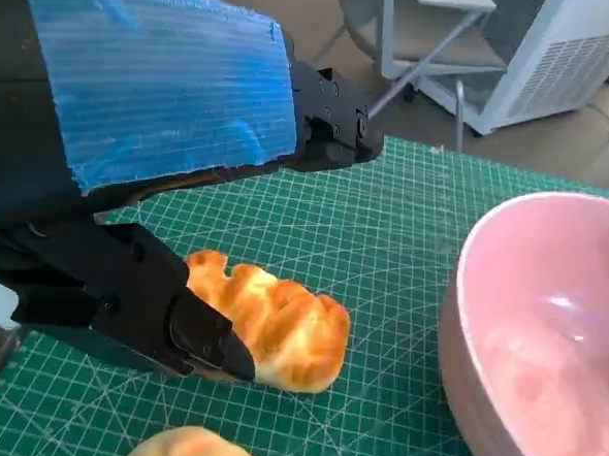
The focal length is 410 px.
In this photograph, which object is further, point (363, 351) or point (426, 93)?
point (426, 93)

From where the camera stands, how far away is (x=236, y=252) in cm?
29.5

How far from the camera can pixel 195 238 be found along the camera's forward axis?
0.976 feet

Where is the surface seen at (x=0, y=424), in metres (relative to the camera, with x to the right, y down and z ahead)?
(-0.158, 0.102, 0.209)

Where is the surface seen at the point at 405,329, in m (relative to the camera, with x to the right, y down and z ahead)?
(0.069, 0.069, 0.277)

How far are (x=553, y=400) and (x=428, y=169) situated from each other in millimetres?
214

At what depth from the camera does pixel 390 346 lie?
268 millimetres

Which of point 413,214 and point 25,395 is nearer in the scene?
point 25,395

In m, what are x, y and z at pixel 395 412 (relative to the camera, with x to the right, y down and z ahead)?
(0.055, 0.110, 0.242)

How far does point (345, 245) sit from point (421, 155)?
146 millimetres

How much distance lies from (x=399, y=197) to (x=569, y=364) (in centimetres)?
17.3

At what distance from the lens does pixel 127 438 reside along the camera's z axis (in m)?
0.213

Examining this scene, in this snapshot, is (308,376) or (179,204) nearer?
(308,376)

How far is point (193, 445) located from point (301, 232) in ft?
0.561

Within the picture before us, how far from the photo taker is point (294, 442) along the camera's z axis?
0.736 feet

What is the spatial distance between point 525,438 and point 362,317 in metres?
0.117

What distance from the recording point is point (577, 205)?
251 millimetres

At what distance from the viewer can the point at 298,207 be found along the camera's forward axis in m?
0.331

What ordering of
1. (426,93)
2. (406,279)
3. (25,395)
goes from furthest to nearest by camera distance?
(426,93)
(406,279)
(25,395)

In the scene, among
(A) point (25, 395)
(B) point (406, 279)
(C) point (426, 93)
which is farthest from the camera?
(C) point (426, 93)

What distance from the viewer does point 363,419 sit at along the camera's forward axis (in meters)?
0.237

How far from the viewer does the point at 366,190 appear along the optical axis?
1.166ft

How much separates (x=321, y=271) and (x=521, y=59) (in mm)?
1315
